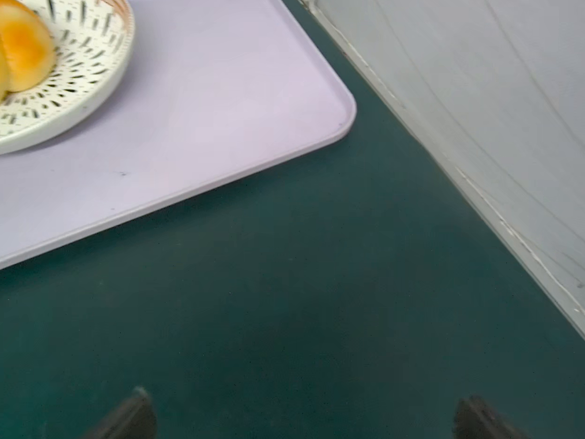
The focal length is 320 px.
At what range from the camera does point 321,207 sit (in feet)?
0.779

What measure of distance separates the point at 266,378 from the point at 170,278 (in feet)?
0.285

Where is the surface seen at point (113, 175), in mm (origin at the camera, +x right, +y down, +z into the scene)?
(-136, -31, 244)

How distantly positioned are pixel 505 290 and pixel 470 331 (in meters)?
0.040

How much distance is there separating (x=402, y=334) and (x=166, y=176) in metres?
0.197

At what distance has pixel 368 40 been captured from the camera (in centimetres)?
38.9

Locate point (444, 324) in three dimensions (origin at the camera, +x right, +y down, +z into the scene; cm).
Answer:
(9.5, 6.2, 19.3)

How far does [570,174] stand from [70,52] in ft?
1.380

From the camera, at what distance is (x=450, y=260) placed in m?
0.217

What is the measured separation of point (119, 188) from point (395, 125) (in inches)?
9.08

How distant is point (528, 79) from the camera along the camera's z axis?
0.749 feet

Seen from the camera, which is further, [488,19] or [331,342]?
[488,19]

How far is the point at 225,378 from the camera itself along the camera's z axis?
176 millimetres

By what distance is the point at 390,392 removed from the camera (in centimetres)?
17.3

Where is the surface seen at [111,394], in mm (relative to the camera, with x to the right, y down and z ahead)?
(-100, 90, 171)

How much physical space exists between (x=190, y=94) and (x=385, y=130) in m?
0.176

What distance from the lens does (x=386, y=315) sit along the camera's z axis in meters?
0.196

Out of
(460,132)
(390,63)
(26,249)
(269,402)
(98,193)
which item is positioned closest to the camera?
(269,402)

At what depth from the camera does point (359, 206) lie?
238 mm

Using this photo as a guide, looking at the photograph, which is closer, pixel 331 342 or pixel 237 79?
pixel 331 342

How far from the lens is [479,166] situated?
0.946ft

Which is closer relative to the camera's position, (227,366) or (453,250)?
(227,366)

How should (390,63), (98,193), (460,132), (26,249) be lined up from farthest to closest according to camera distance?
(390,63) > (460,132) > (98,193) > (26,249)
